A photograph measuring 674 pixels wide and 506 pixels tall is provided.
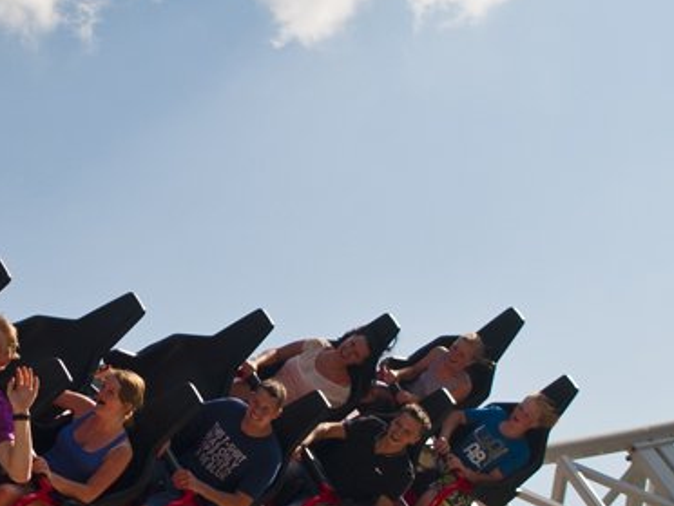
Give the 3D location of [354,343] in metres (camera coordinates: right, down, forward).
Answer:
(0.08, 0.44, 7.94)

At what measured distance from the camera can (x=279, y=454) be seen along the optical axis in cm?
683

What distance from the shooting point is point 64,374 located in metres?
6.07

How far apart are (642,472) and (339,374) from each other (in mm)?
3163

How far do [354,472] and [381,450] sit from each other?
170mm

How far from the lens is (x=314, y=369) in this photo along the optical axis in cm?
800

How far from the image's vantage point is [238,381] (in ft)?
25.0

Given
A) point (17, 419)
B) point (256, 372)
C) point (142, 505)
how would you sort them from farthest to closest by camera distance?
point (256, 372)
point (142, 505)
point (17, 419)

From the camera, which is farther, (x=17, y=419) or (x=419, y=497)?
(x=419, y=497)

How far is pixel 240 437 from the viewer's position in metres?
6.70

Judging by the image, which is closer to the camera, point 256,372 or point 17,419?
point 17,419

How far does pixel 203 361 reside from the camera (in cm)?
729

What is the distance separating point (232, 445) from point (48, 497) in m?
1.13

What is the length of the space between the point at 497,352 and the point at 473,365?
36cm

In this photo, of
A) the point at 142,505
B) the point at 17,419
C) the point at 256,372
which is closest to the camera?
the point at 17,419

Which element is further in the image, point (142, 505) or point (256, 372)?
point (256, 372)

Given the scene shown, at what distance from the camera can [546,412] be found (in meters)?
8.49

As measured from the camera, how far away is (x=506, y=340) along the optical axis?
9165 millimetres

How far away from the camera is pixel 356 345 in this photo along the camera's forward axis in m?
7.94

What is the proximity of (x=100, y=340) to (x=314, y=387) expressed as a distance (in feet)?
5.73

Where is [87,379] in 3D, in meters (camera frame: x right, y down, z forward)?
(-1.00, 0.51, 6.43)

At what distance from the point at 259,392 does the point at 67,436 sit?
2.89ft

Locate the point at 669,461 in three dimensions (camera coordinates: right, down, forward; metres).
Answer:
(2.01, 1.29, 10.41)
